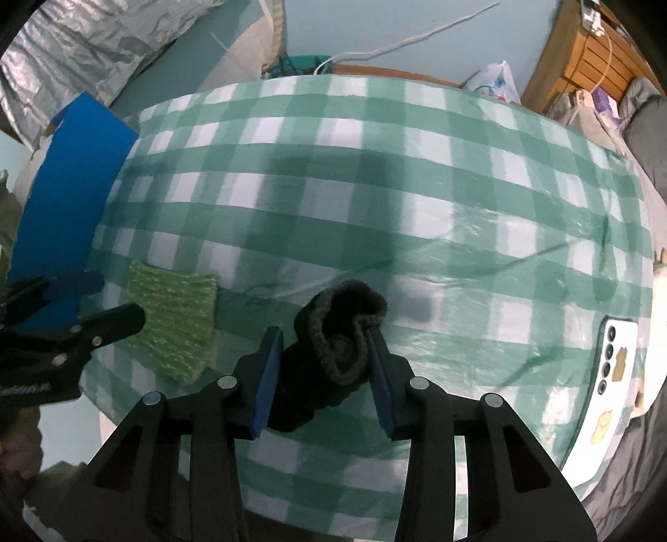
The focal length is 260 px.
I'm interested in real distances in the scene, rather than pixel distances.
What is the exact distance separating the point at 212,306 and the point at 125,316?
0.207 feet

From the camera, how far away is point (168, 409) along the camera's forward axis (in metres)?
0.063

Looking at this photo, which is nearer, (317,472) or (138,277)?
(317,472)

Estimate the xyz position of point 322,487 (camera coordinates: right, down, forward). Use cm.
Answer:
(0.0, 15.3, 13.3)

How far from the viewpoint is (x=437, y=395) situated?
6.6cm

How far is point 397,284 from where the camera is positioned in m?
0.151

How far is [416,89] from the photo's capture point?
17.3cm

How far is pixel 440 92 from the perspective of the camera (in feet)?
0.553

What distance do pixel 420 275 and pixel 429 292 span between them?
0.040 ft

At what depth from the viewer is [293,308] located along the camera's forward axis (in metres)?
0.161

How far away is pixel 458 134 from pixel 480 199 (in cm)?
5.8

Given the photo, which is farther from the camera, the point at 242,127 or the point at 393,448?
the point at 242,127

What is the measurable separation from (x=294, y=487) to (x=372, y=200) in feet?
0.696

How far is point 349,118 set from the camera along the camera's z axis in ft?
0.587

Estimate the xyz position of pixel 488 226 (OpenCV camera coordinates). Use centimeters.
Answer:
(11.1, -2.9, 14.5)

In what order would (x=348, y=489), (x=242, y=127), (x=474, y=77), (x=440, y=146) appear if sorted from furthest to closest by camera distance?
(x=474, y=77)
(x=242, y=127)
(x=440, y=146)
(x=348, y=489)

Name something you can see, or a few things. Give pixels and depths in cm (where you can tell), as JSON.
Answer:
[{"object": "dark rolled sock", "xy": [333, 342], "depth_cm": 10.5}, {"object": "white phone", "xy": [613, 375]}]

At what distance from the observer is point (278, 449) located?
14.4cm
